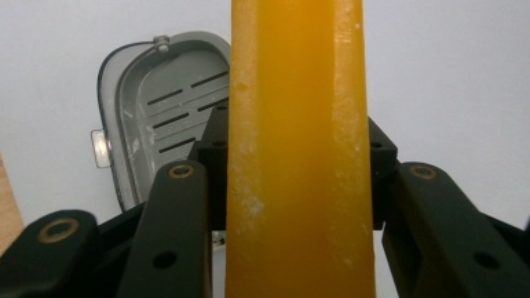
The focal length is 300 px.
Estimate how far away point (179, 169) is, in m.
0.081
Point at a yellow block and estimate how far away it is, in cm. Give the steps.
Location: (300, 226)
Edges: (230, 132), (366, 132)
Apparent span = 366 - 230 = 136 px
Physical span: about 3.4 cm
Distance = focal length * physical span / apparent span = 300 * 3.4 / 136 = 7.5 cm
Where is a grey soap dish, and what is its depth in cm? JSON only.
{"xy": [163, 80], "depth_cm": 19.2}
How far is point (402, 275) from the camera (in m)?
0.072
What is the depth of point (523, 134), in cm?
23.9
